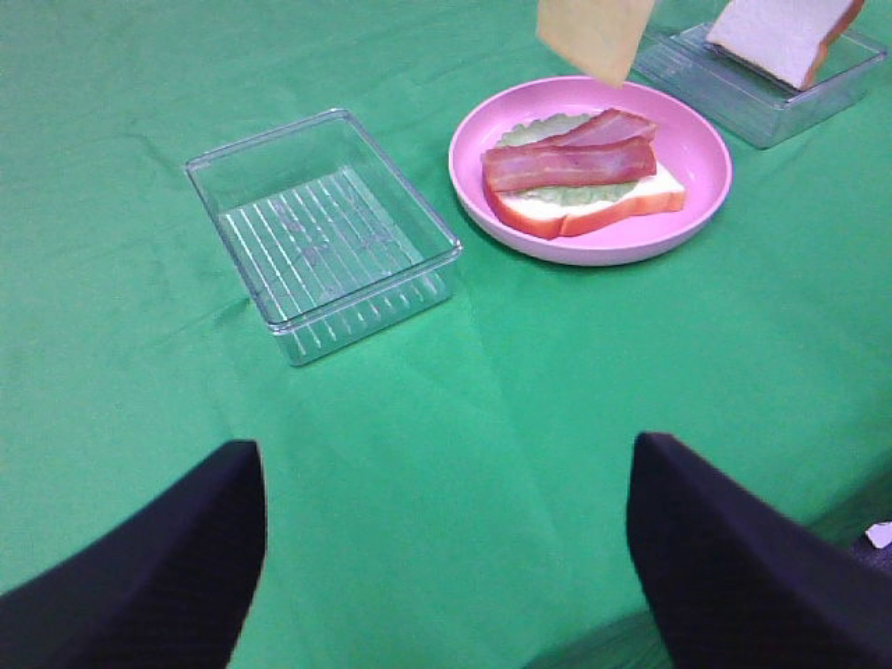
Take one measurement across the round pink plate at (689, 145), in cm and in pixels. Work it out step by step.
True span ~ 20.7 cm
Edges: (450, 170), (731, 170)
Apparent span = 731 - 450 = 281 px
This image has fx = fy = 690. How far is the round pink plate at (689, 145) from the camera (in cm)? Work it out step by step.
Depth = focal length * true span / apparent span = 690 * 20.7 / 281 = 50.8 cm
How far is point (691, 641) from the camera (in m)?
0.097
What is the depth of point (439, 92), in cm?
64.5
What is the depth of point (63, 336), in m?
0.468
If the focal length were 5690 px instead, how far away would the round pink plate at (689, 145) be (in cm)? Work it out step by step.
Depth = focal length * true span / apparent span = 5690 * 20.7 / 281 = 419.2 cm
